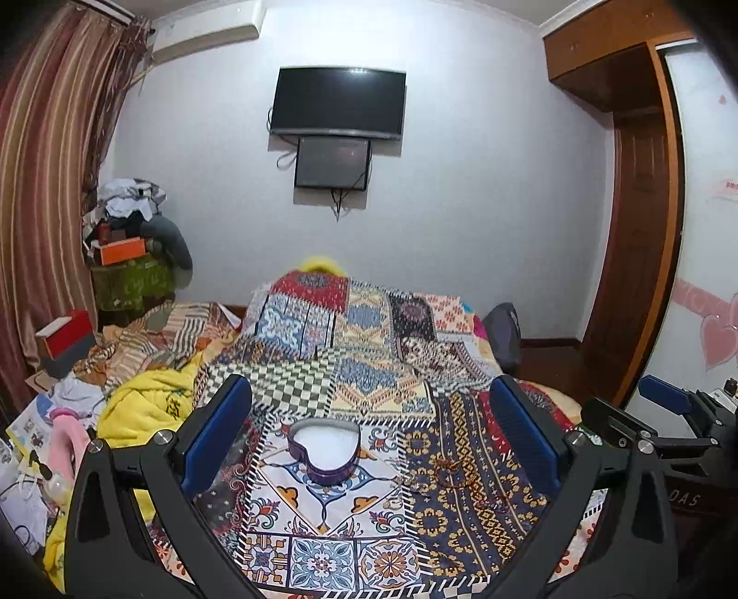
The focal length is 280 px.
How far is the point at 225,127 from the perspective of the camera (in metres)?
1.324

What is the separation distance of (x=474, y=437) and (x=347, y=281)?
72.4cm

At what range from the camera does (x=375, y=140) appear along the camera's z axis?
4.688 feet

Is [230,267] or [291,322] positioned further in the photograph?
[230,267]

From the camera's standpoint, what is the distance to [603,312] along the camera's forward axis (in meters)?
1.618

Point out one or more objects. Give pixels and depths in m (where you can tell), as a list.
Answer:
- red box [64, 329]
- curtain [42, 184]
- yellow blanket [143, 406]: 0.383 m
- TV [338, 102]: 1.279 m

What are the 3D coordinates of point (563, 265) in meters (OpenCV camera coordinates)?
(1.435, -0.233, 1.739)

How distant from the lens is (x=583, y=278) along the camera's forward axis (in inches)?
70.27

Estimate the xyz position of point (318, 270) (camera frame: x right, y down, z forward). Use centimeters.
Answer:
(-30.2, -15.5, 164.3)

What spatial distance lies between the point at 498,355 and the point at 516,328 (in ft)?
0.782

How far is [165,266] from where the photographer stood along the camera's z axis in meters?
1.423

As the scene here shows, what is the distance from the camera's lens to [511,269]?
1.730 m

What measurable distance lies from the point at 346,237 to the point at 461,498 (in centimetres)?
148.0

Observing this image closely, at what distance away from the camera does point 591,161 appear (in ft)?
4.864

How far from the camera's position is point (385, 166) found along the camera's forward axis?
1.482 metres

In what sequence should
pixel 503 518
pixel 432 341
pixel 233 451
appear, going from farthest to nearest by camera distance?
pixel 432 341, pixel 233 451, pixel 503 518

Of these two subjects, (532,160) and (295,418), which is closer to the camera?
(295,418)

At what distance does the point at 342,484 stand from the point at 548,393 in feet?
1.419
